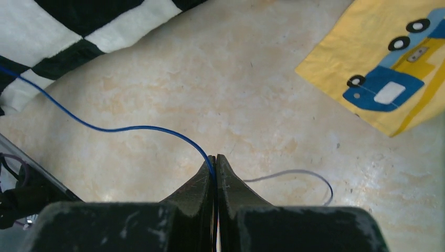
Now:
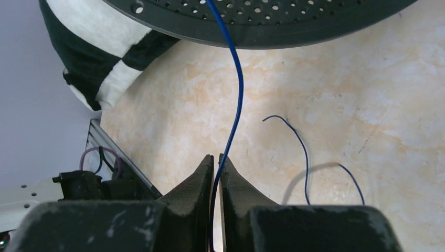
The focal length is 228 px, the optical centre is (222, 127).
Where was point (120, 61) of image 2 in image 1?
[29, 70]
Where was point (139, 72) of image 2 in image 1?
[51, 81]
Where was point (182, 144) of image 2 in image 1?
[98, 149]
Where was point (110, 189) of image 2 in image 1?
[17, 197]
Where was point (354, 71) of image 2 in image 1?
[227, 98]
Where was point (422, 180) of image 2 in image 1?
[261, 169]
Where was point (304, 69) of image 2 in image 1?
[196, 93]
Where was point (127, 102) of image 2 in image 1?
[36, 107]
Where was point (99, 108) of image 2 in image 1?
[3, 113]
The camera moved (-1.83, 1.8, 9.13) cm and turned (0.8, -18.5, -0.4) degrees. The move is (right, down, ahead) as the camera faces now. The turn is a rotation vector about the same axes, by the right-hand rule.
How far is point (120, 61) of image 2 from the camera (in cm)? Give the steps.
In image 1: (29, 70)
Lens distortion: small
Corrected for the turn = (29, 70) rotated by (-0.8, 18.5, 0.4) degrees = (132, 82)
Shift in y = 82 - 61 = 21 px
Pixels from centre = 82 - 127 = -45 px
Depth = (focal length · move down - pixels from centre · move ahead) / shift = (228 · 1.8 - (-45) · 9.13) / 21 = (410.4 - (-410.85)) / 21 = 821.25 / 21 = 39.1 cm
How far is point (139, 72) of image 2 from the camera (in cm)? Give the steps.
In image 1: (51, 81)
Lens distortion: small
Corrected for the turn = (51, 81) rotated by (-0.8, 18.5, 0.4) degrees = (147, 90)
Shift in y = 90 - 72 = 18 px
Pixels from centre = 90 - 127 = -37 px
Depth = (focal length · move down - pixels from centre · move ahead) / shift = (228 · 1.8 - (-37) · 9.13) / 18 = (410.4 - (-337.81)) / 18 = 748.21 / 18 = 41.6 cm
